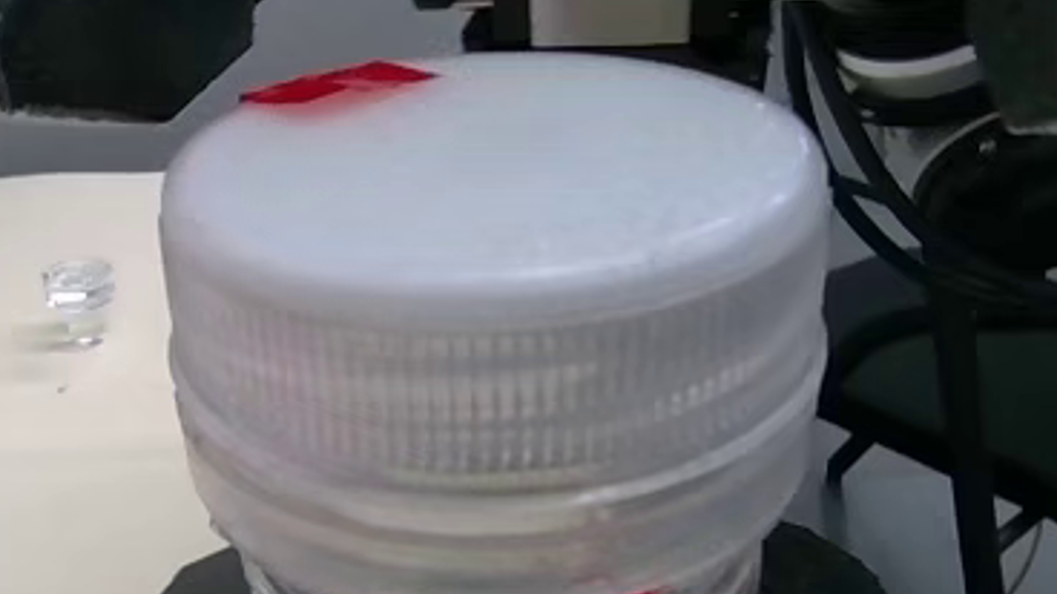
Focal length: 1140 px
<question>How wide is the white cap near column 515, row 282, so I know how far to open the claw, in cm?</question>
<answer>3.5 cm</answer>
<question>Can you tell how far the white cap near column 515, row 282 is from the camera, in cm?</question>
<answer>5.3 cm</answer>
